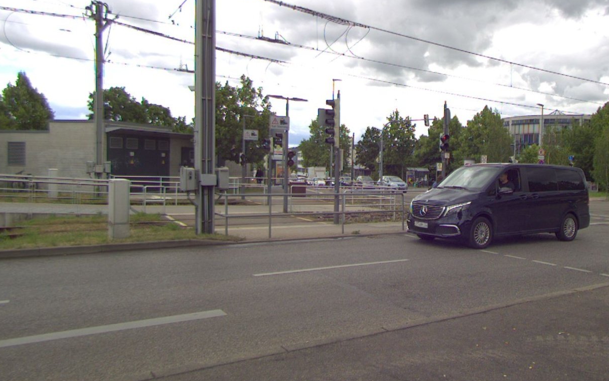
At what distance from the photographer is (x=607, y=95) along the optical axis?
62.8 meters

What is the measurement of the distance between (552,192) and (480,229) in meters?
2.46

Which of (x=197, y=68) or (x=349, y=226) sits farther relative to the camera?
(x=349, y=226)

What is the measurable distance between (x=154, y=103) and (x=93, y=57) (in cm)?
3837

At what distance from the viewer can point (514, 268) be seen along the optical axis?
769 centimetres

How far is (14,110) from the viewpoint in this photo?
4271 centimetres

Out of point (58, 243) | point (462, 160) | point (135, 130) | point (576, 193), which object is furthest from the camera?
point (462, 160)

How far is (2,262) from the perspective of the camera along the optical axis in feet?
27.1

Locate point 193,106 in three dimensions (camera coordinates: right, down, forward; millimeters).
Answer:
(-2465, -1824, 11459)

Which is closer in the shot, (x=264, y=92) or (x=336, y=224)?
(x=336, y=224)

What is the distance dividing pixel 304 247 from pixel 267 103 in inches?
977

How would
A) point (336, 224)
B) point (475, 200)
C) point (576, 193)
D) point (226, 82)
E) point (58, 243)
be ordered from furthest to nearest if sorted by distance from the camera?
point (226, 82) → point (336, 224) → point (576, 193) → point (475, 200) → point (58, 243)

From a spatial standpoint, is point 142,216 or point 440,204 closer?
point 440,204

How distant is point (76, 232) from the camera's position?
1136 cm

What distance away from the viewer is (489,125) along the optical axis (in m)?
59.8

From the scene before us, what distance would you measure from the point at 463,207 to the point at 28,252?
8370mm

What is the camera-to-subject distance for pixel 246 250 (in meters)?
9.45

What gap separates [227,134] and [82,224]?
2047 centimetres

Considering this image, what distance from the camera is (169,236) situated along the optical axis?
10.4 meters

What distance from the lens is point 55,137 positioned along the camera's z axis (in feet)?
95.4

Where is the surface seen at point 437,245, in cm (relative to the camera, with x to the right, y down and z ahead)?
(281, 111, 1021)

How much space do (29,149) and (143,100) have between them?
32.2 metres

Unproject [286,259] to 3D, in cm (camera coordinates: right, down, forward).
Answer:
(-29, 113, 852)
